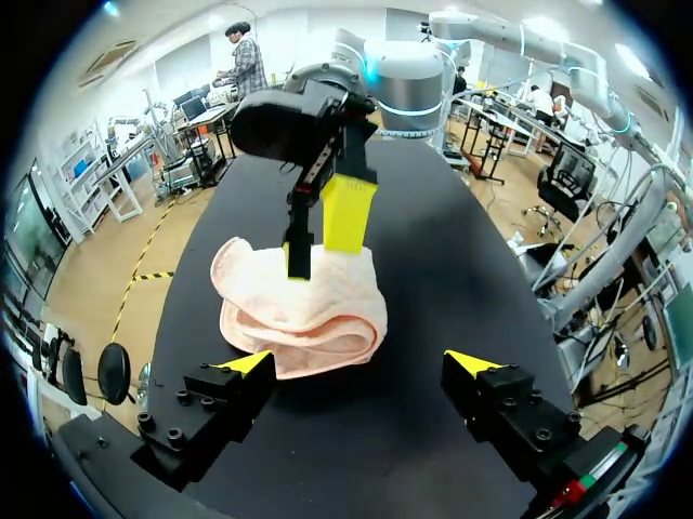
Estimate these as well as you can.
* **the spot at pixel 418,332 depth value:** 11.7 inches
* **distance from the spot at pixel 476,203 to the spot at pixel 302,162:** 18.4 inches
* **depth to the spot at pixel 322,446:** 8.0 inches
* **camera depth of the spot at pixel 205,143:** 66.9 inches
* **real distance the spot at pixel 164,254 to the spot at pixel 322,446:** 71.6 inches
* **camera-to-spot at pixel 302,162 distance:** 6.7 inches
